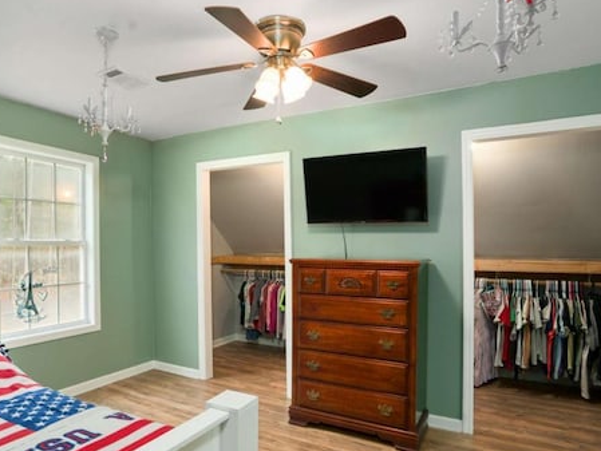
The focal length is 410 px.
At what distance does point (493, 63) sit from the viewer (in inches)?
104

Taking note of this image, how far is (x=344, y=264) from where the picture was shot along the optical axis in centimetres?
285

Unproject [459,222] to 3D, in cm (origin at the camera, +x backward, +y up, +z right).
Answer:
(-300, 1, 110)

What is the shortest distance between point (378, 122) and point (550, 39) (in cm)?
118

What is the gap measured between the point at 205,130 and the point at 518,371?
12.4ft

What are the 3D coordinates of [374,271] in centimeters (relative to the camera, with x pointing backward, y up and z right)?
(-277, -31, 48)

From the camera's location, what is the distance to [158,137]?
4079mm

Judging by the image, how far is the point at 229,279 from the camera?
5475mm

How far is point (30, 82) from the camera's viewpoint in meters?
2.62

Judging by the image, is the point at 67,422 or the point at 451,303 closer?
the point at 67,422

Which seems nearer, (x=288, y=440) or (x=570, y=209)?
(x=288, y=440)

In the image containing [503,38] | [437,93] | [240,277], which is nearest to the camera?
[503,38]

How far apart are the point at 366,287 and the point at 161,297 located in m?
2.36

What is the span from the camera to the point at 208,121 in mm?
3622

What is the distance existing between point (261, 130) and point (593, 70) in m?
2.31

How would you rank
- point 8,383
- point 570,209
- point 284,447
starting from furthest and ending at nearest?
point 570,209 → point 284,447 → point 8,383

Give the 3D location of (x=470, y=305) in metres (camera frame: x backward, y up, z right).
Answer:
(-2.94, -0.56, 1.16)

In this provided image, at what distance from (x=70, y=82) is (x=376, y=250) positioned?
2.51 metres

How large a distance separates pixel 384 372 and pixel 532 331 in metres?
1.83

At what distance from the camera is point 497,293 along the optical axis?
12.8 ft

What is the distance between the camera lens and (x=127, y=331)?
384cm

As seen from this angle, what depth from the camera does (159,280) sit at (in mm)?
4158

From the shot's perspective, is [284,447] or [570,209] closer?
[284,447]
